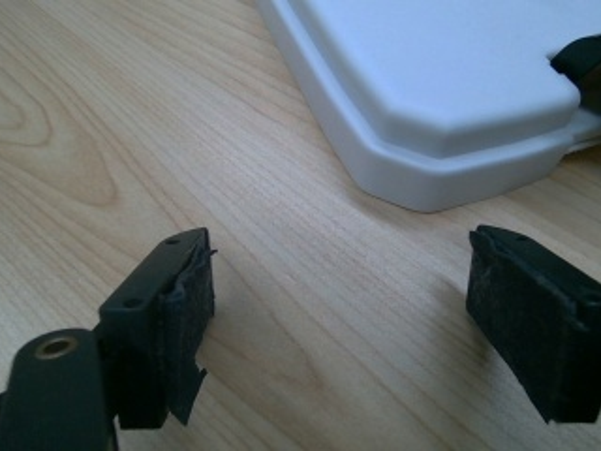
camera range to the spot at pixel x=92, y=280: 11.1cm.
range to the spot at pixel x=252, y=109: 14.3cm.
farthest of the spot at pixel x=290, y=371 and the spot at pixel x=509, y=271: The spot at pixel x=290, y=371.
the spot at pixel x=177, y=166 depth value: 13.1cm.
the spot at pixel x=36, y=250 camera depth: 11.6cm.
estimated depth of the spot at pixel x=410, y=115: 10.2cm.
